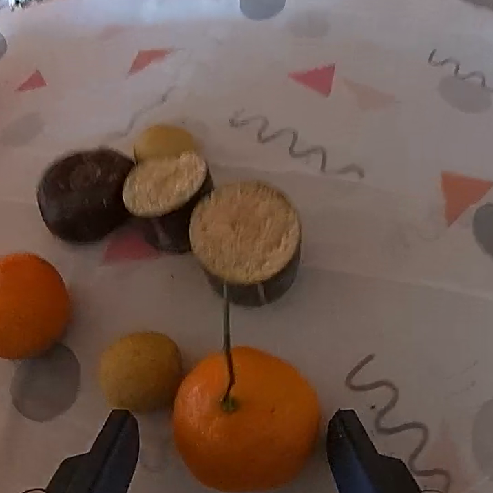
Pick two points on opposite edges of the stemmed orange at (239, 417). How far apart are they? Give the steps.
Physical size ≈ 4.0 cm
Endpoints: (192, 369), (297, 475)
Apparent size = √((297 - 192)² + (475 - 369)²) = 149 px
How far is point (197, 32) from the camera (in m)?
0.222
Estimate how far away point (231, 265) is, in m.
0.127
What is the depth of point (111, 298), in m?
0.155
